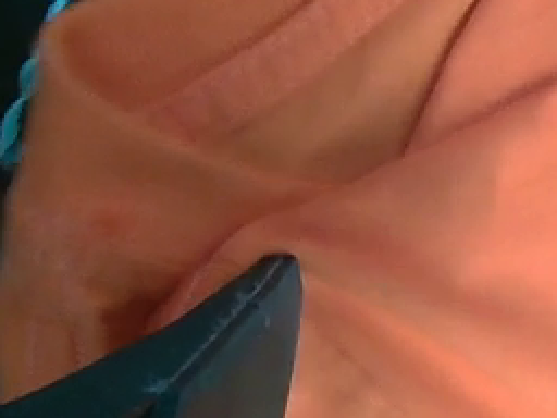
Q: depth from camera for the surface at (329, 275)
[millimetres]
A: I'd say 158 millimeters.
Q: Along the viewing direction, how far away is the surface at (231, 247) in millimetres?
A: It's 151 millimeters away.
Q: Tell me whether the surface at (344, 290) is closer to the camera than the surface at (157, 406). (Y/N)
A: N.
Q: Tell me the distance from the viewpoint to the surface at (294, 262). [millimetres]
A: About 149 millimeters from the camera.
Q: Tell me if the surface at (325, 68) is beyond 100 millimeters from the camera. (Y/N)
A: Y.
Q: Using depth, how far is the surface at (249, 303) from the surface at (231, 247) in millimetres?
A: I get 32 millimeters.
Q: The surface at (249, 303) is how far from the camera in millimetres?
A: Somewhere near 120 millimeters.
